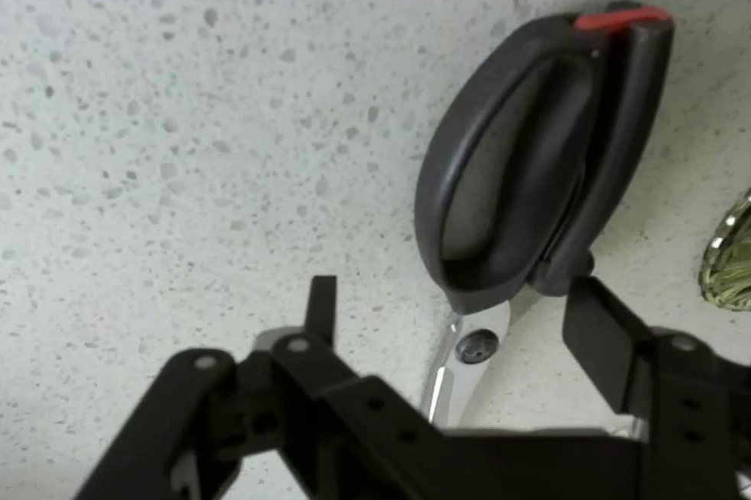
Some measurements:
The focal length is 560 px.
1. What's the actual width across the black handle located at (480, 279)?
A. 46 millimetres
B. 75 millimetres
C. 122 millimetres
A.
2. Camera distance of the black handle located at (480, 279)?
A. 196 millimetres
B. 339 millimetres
A.
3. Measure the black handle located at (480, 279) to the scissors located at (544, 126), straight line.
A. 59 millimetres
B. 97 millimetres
A.
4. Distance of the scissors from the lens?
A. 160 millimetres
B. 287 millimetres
A.
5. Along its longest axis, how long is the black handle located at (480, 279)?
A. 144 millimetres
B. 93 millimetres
B.
